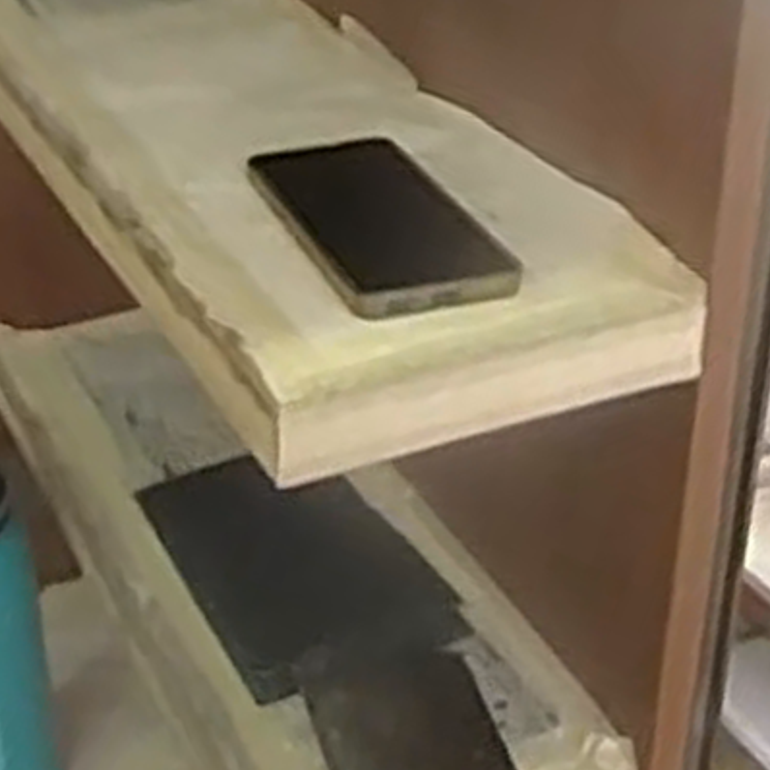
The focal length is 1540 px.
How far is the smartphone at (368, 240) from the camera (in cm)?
71.5
